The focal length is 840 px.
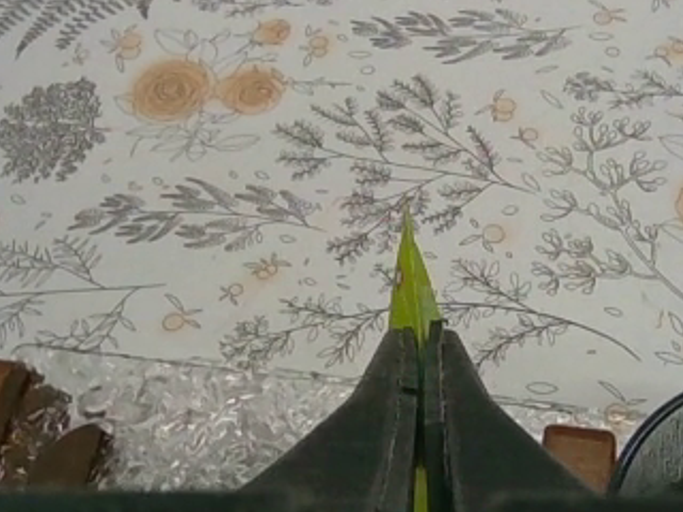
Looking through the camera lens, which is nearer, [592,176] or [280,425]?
[280,425]

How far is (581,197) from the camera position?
0.346 m

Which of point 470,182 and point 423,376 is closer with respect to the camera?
point 423,376

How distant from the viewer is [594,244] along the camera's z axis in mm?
334

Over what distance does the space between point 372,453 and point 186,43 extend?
0.371 meters

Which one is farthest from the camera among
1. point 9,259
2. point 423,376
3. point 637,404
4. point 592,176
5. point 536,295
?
point 9,259

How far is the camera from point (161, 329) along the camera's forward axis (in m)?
0.347

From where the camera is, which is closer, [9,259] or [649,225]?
[649,225]

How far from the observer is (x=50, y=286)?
366 mm

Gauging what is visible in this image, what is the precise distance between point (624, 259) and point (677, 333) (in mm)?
37

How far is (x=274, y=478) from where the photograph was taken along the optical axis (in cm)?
8.5

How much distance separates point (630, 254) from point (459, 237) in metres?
0.070

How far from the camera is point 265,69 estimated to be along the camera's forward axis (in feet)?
1.353

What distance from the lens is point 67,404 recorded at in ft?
0.899

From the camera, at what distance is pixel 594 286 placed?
1.064 feet

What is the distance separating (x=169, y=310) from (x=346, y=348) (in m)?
0.076

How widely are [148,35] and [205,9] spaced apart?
0.032 m

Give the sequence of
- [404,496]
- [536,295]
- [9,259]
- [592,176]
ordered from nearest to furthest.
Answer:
[404,496], [536,295], [592,176], [9,259]

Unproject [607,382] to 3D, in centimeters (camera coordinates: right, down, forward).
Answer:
(9.9, 4.7, 30.3)

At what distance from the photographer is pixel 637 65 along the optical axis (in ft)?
1.243

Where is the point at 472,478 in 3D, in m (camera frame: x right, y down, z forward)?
(0.013, 0.022, 0.083)

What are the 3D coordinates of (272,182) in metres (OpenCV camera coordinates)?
(-0.030, -0.033, 0.376)

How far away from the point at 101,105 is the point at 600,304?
0.254 meters
